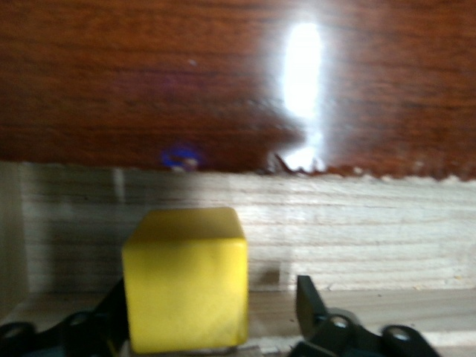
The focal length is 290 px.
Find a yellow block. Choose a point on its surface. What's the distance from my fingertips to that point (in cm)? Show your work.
Where the fingertips would meet: pixel (220, 284), depth ≈ 16.4 cm
Yellow block: pixel (186, 259), depth ≈ 10.4 cm
Ahead = object depth - fingertip depth = 10.4 - 16.4 = -6.0 cm
Right of the fingertips ≈ -0.8 cm
Down from the fingertips ≈ -3.1 cm
Distance = √(ahead² + right² + down²) = √((-6.0)² + (-0.8)² + (-3.1)²) = 6.8 cm
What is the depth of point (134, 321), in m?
0.10
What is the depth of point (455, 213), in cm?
17.8
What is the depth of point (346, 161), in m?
0.07
